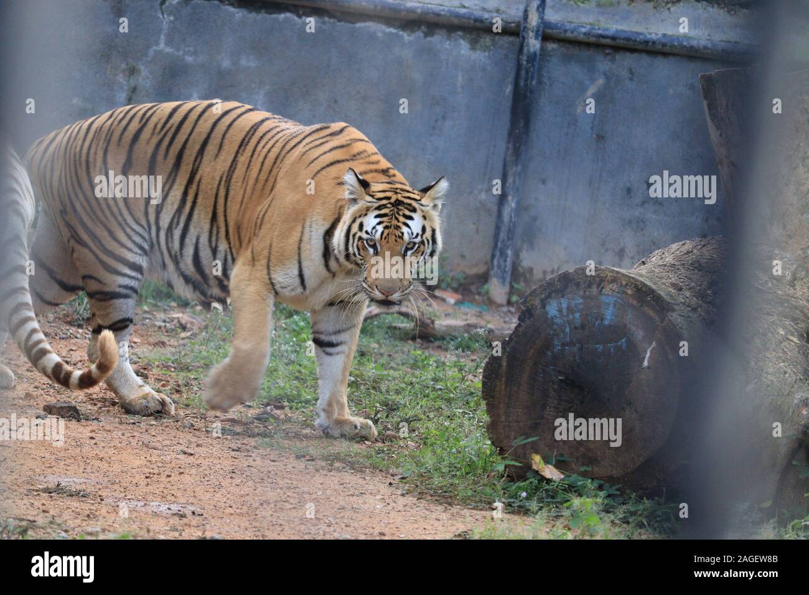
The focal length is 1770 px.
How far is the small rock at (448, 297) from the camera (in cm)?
1706.2
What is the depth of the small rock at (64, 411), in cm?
955.5
